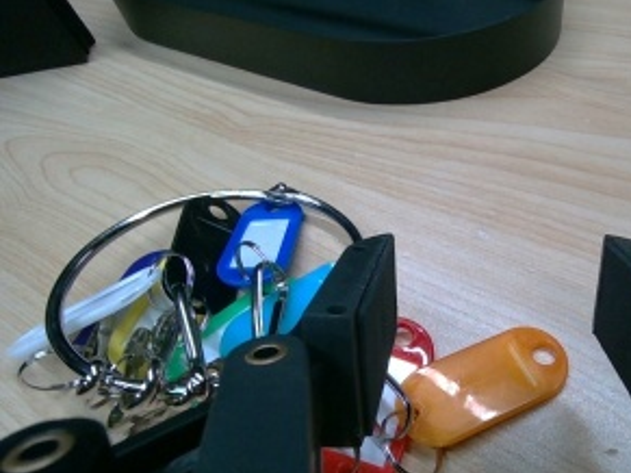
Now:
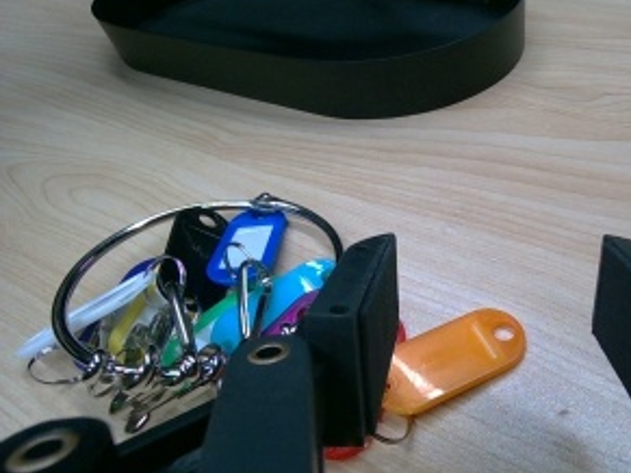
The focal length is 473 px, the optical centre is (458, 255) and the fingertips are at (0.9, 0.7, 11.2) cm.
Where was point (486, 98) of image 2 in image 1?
[521, 87]
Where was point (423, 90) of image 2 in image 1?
[452, 75]
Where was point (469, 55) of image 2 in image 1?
[504, 39]
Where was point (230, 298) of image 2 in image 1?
[242, 301]
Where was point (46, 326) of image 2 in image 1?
[40, 324]
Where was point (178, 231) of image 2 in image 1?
[186, 223]
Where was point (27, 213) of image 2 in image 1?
[24, 193]
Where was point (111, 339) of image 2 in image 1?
[111, 343]
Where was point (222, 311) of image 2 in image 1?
[232, 315]
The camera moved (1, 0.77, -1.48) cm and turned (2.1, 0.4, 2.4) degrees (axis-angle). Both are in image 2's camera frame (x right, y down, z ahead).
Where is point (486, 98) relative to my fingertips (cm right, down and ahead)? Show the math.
In image 1: (521, 87)
Lens distortion: small
Corrected for the turn = (521, 87) rotated by (-2.1, -0.4, -2.4) degrees = (510, 104)
Disparity in x = 510 − 486 = 24 px
Pixels from centre = 510 − 458 = 52 px
Depth = (focal length × move right − pixels from centre × move ahead) ÷ disparity = (473 × 1 − 52 × (-1.48)) ÷ 24 = (473 − (-76.96)) ÷ 24 = 549.96 ÷ 24 = 22.9 cm
Right of the camera = (x − centre x) × depth ÷ focal length = (486 − 458) × 22.9 ÷ 473 = 1.4 cm
Down from the camera = (y − centre y) × depth ÷ focal length = (98 − 255) × 22.9 ÷ 473 = -7.6 cm
From the fingertips = (right, down, depth) − fingertips = (1.4, -7.6, 22.9) − (0.9, 0.7, 11.2) = (0.5, -8.3, 11.7) cm
Between the fingers? no
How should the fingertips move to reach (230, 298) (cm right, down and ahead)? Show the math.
In image 1: (242, 301)
Lens distortion: small
Corrected for the turn = (242, 301) rotated by (-2.1, -0.4, -2.4) degrees = (239, 328)
Disparity in y = 328 − 298 = 30 px
Pixels from centre = 328 − 255 = 73 px
Depth = (focal length × move down − pixels from centre × move ahead) ÷ disparity = (473 × 0.77 − 73 × (-1.48)) ÷ 30 = (364.21 − (-108.04)) ÷ 30 = 472.25 ÷ 30 = 15.7 cm
Right of the camera = (x − centre x) × depth ÷ focal length = (230 − 458) × 15.7 ÷ 473 = -7.6 cm
Down from the camera = (y − centre y) × depth ÷ focal length = (298 − 255) × 15.7 ÷ 473 = 1.4 cm
From the fingertips = (right, down, depth) − fingertips = (-7.6, 1.4, 15.7) − (0.9, 0.7, 11.2) = (-8.5, 0.7, 4.5) cm
Between the fingers? no
